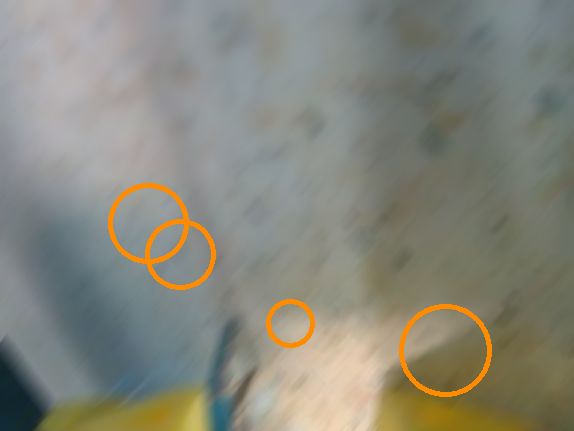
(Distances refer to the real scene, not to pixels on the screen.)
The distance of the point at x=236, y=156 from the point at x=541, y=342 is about 5.0 cm.
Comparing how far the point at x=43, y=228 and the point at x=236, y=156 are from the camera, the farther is the point at x=43, y=228.
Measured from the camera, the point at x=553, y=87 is 4.7 cm away.
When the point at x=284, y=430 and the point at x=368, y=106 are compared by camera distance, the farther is the point at x=284, y=430.
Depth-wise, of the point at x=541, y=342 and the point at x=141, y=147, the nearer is the point at x=541, y=342.
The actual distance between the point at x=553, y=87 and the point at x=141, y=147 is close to 7.8 cm.
